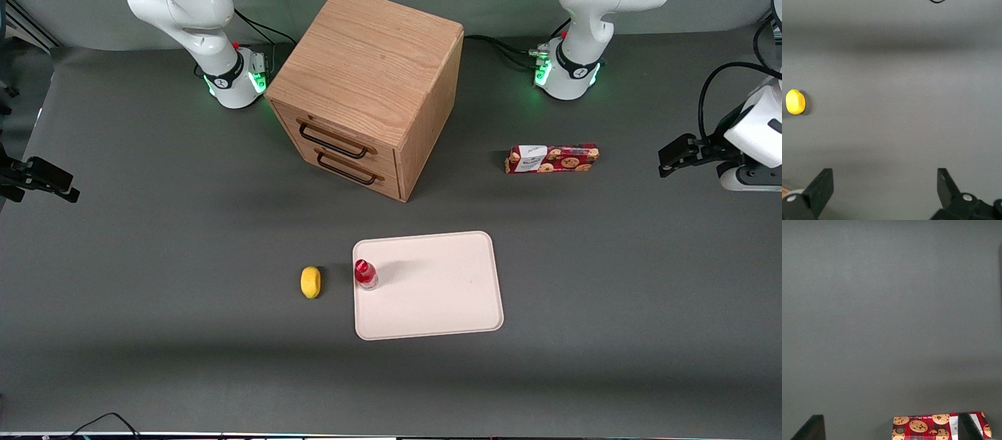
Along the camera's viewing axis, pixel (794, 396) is 625 mm out.
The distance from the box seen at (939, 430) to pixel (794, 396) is 394 mm.
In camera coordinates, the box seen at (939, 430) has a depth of 546 mm.
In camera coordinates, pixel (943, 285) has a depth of 552 mm.
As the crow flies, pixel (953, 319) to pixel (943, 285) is 87 mm.
